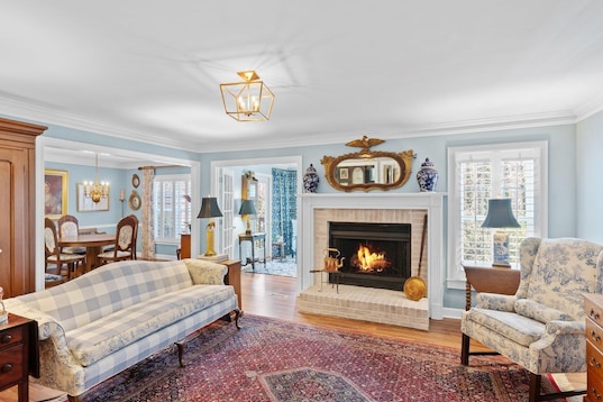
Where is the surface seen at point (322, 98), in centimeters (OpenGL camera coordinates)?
(19, 97, -325)

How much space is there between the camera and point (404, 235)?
4.64 m

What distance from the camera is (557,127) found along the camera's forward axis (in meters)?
3.94

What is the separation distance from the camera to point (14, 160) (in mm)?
2790

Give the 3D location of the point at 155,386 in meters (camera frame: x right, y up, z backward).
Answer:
(-1.12, -1.42, -2.51)

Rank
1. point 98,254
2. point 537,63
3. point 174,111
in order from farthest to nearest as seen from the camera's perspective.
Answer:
point 98,254 → point 174,111 → point 537,63

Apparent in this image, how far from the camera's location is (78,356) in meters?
2.05

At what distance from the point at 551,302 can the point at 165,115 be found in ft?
13.4

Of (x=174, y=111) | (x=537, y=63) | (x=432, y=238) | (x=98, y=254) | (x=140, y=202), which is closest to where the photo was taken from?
(x=537, y=63)

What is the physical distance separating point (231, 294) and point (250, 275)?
2.92 metres

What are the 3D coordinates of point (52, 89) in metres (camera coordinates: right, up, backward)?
(-2.17, 0.97, -2.86)

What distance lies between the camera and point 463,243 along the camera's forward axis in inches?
170

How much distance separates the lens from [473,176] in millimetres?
4273

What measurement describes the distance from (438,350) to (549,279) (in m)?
1.15

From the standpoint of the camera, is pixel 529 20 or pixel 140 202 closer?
pixel 529 20

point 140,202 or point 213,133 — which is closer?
point 213,133

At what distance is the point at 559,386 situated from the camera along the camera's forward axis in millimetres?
2738

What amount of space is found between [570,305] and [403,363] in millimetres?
1347

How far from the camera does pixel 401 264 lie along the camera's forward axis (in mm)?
4708

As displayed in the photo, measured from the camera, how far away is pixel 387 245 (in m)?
4.81

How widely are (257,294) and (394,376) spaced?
110 inches

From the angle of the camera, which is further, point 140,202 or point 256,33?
point 140,202

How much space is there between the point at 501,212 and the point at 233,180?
4235 mm
